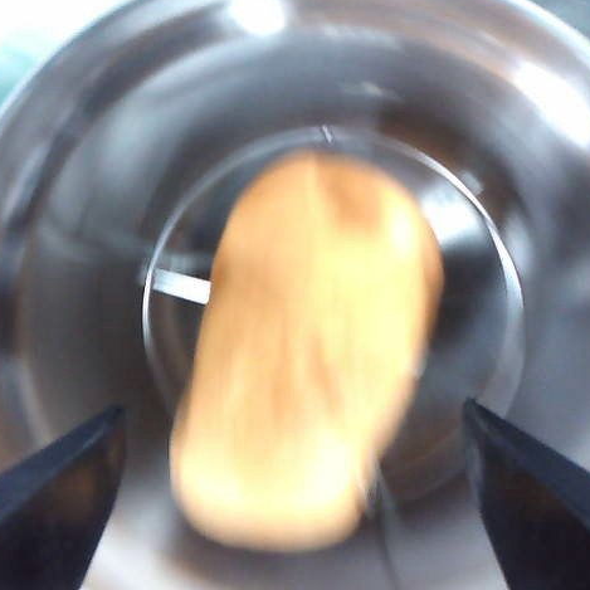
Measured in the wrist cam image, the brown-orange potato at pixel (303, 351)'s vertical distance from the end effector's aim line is 1.2 cm up.
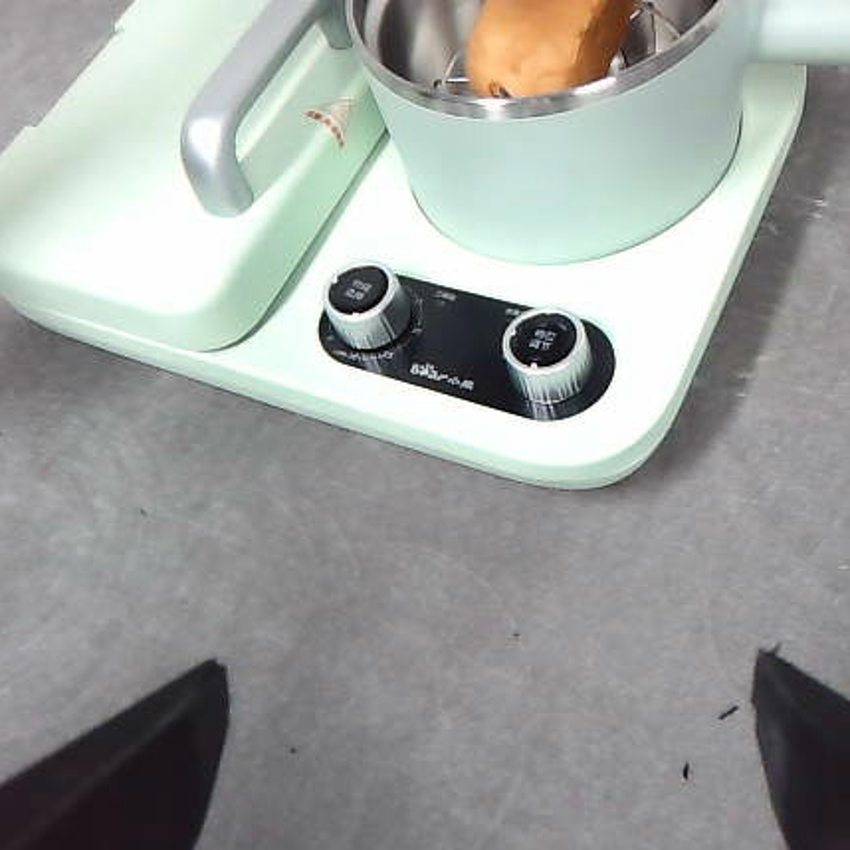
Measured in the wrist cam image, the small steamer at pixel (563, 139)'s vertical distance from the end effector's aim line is 6.7 cm up.
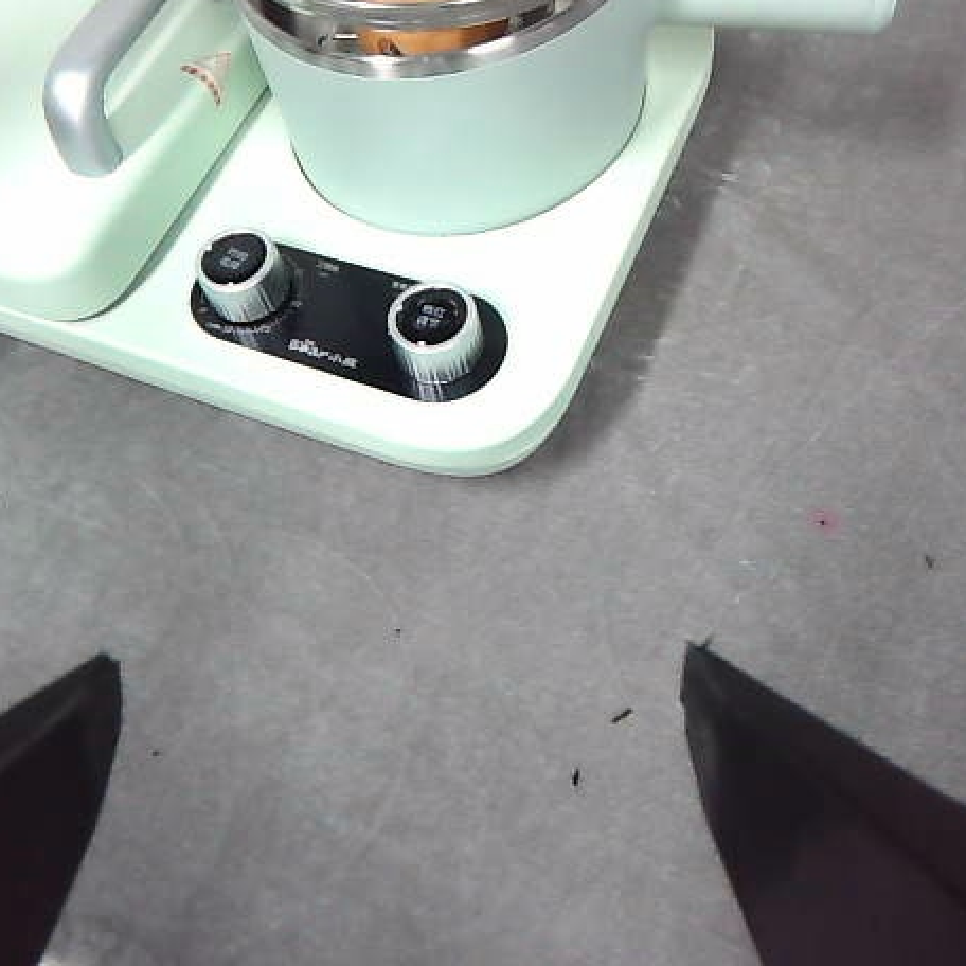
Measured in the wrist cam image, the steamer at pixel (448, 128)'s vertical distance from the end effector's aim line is 5.8 cm up.
